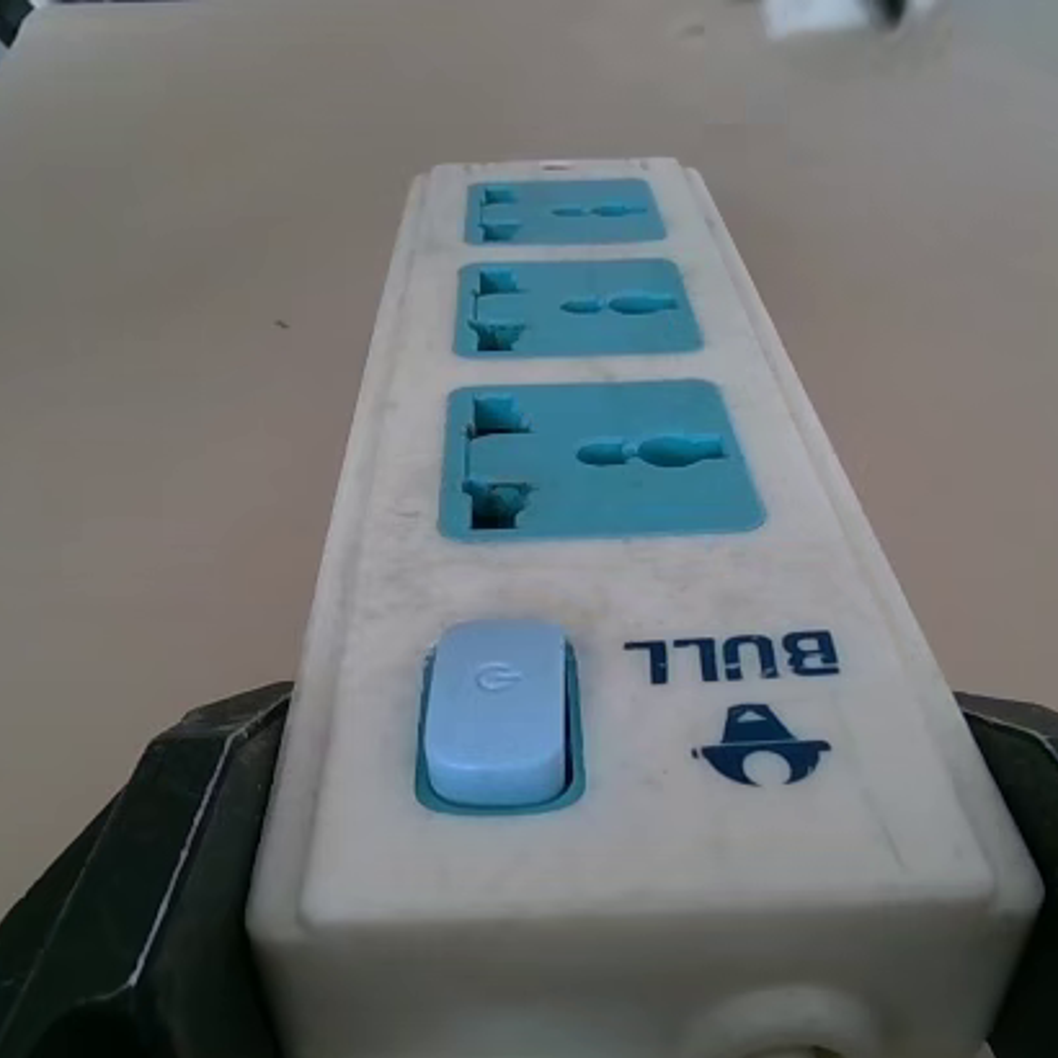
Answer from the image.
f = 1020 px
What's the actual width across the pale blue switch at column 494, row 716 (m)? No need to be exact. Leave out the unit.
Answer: 0.01
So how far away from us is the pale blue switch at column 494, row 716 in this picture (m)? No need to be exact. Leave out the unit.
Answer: 0.08
